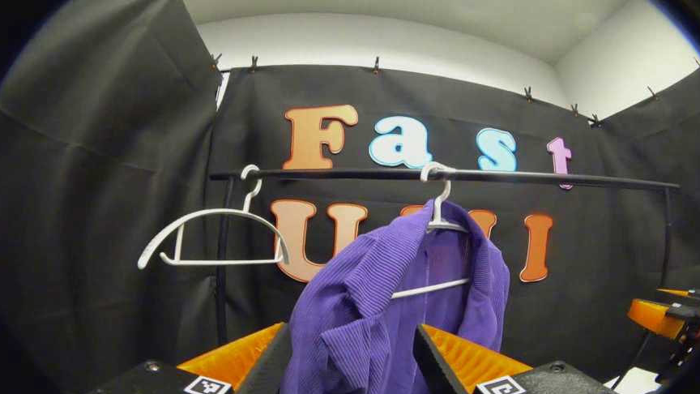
Prompt: What is the depth value of the purple jacket at pixel x=382, y=347? Tell me briefly.
Response: Maybe 9.1 inches.

Prompt: depth check: the black rail at pixel x=552, y=180 vs the surface at x=305, y=49, which is farther
Tell me briefly.
Response: The surface at x=305, y=49 is farther.

Prompt: please estimate depth for the surface at x=277, y=333
Tell me briefly.
Response: It's roughly 4.8 inches from the lens.

